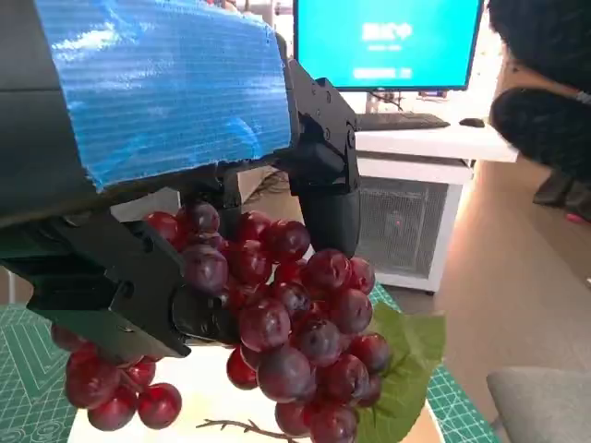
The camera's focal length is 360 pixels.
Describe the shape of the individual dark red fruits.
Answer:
round to slightly oval
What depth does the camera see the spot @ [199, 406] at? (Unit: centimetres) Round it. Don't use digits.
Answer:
Thirty centimetres
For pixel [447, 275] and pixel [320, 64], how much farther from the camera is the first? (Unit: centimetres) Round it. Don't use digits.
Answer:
Sixty-nine centimetres
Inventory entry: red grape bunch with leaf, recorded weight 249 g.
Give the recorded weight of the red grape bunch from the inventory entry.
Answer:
The recorded weight of the red grape bunch is 249 g.
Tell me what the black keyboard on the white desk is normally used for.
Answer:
typing on a computer
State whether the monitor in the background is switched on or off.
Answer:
switched on
